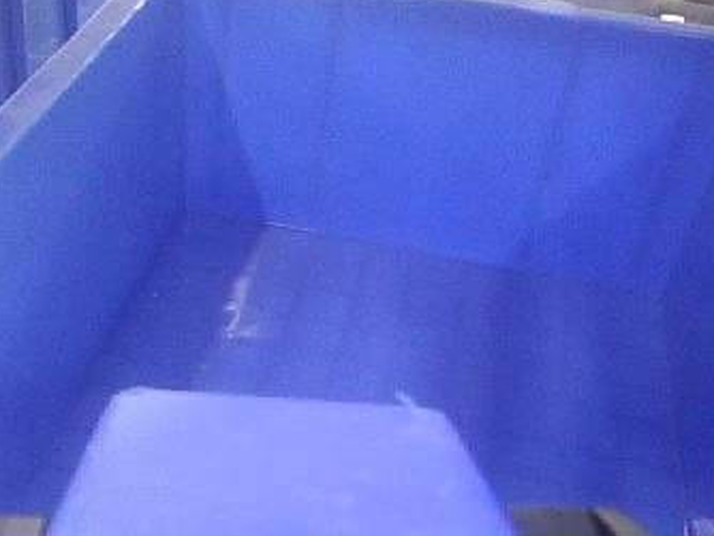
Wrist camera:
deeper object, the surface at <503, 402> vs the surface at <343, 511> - the surface at <503, 402>
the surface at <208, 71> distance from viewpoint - 64 cm
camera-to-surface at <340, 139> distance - 65 cm
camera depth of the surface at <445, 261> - 67 cm
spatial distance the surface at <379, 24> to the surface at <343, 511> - 55 cm
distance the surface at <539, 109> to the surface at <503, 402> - 17 cm
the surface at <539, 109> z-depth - 62 cm
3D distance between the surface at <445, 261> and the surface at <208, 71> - 19 cm
